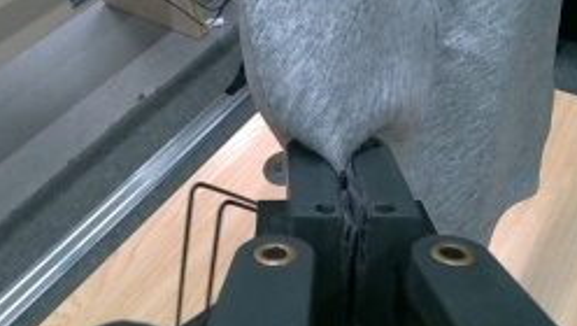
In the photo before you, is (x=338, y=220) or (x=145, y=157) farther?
(x=145, y=157)

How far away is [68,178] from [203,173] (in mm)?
989

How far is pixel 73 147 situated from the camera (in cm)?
148.6

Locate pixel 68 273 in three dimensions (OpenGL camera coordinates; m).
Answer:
(-0.528, -0.265, -1.212)

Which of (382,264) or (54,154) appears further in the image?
(54,154)

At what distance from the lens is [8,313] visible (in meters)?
1.164

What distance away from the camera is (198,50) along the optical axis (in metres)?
1.717

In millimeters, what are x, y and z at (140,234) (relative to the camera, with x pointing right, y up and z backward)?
(-154, -74, -527)

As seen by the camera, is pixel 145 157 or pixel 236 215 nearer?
pixel 236 215

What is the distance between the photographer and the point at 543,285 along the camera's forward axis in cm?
42.8

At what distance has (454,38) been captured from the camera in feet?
0.401

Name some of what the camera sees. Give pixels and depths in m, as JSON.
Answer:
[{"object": "fabric", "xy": [405, 17], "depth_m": 0.104}]

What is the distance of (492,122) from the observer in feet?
0.468

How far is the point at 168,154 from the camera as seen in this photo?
1416 mm

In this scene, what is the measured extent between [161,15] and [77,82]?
381 mm

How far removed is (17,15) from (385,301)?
55.92 inches

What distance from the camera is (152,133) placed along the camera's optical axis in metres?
1.475

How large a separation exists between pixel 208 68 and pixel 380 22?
62.74 inches
